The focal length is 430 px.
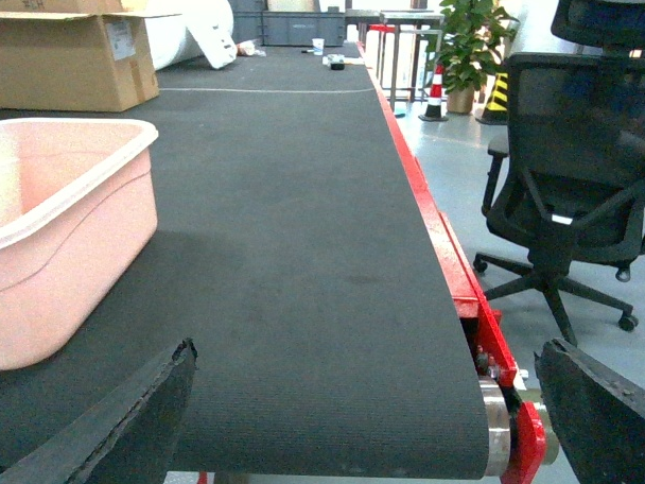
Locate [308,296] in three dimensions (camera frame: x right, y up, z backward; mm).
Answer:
(-16, -61, -473)

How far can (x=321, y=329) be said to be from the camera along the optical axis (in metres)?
0.427

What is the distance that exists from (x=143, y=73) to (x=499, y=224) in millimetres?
1312

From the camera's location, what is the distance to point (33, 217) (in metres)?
0.319

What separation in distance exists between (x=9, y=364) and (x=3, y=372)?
3.1cm

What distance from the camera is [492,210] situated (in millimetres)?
1569

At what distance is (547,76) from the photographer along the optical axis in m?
1.169

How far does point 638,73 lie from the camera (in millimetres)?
1066

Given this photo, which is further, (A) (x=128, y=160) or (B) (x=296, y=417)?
(A) (x=128, y=160)

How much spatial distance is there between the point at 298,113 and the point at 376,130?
0.269 metres

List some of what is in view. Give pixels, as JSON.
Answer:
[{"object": "potted plant", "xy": [473, 39]}, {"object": "black office chair", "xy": [573, 171]}]

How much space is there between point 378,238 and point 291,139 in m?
0.503

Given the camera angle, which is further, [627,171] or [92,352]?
[627,171]

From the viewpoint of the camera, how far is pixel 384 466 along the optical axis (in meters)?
0.347

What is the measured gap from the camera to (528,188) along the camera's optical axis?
53.61 inches

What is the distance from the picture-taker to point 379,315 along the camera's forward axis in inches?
17.53

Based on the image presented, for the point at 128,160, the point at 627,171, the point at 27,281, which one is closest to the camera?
the point at 27,281

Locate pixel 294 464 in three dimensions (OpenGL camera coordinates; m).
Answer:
(-0.023, -0.185, -0.345)
